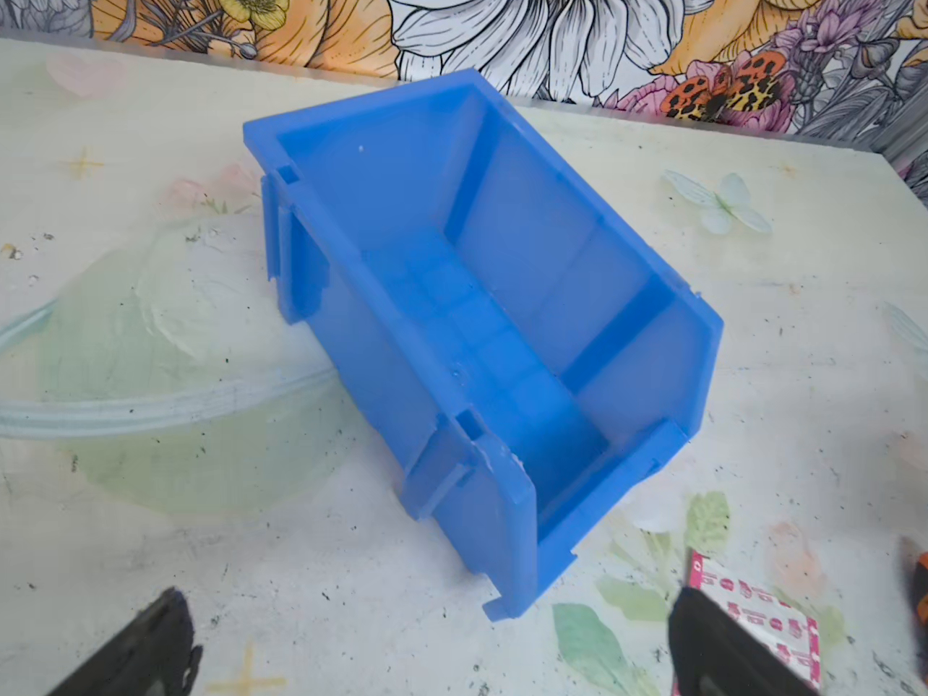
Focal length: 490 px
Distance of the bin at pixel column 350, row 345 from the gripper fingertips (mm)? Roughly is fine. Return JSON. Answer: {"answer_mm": 178}
